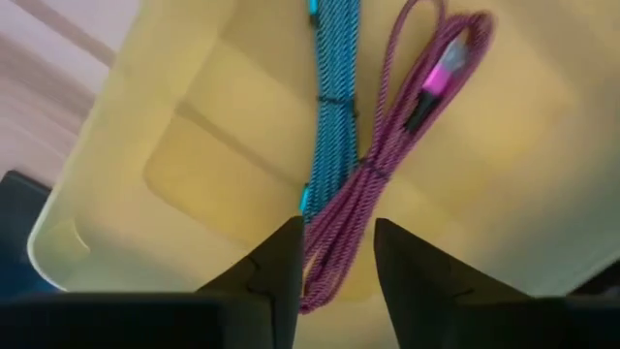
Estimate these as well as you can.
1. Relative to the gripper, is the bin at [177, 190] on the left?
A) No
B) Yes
B
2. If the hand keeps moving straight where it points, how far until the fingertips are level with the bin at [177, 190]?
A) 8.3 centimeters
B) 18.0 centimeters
A
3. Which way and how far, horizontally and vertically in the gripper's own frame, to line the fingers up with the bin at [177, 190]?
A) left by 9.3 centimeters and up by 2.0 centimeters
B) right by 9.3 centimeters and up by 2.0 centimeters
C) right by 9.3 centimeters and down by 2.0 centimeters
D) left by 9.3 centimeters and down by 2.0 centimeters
D
